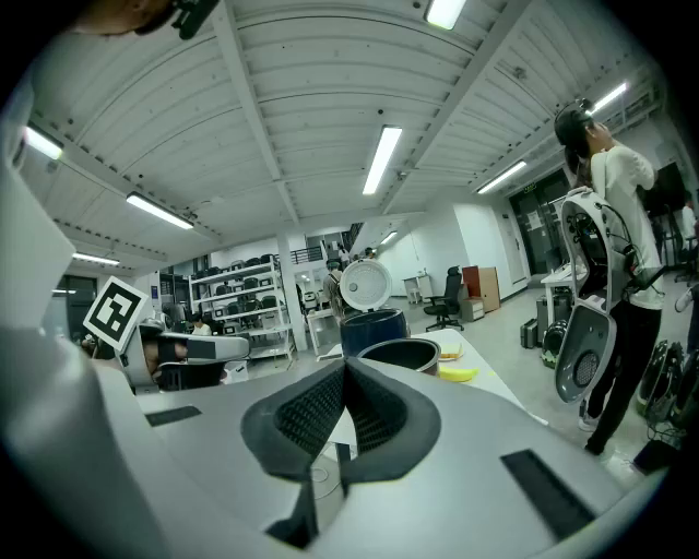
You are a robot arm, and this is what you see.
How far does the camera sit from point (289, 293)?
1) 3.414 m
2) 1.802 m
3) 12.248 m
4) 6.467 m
1
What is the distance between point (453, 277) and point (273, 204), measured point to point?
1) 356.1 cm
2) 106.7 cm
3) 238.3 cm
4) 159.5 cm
1
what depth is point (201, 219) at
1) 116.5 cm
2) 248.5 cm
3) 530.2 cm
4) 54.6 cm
2
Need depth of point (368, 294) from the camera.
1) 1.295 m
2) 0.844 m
2
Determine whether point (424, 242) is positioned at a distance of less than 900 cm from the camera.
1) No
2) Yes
2
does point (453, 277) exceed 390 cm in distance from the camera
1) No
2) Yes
1
